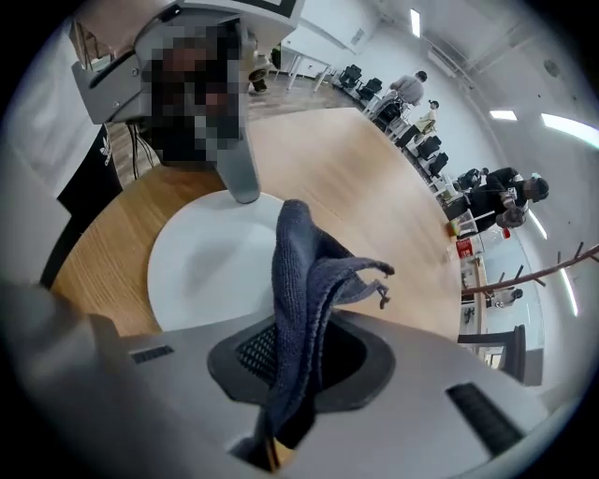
Prompt: Let me know the depth of the spot at pixel (320,182). Reply in plain English.
Response: I'd estimate 191 millimetres.

Prompt: In three-dimensional space, how far apart are the spot at pixel (320,182) and the spot at pixel (288,359)? Reply in plain English.
Response: ~195 millimetres

Prompt: Would you say the spot at pixel (212,291) lies more than 50 millimetres from where the camera is? Answer yes or no.
Response: yes

Prompt: Estimate how far from the lens the spot at pixel (353,222) is. Reply in plain English.
Response: The camera is 191 millimetres from the spot at pixel (353,222).

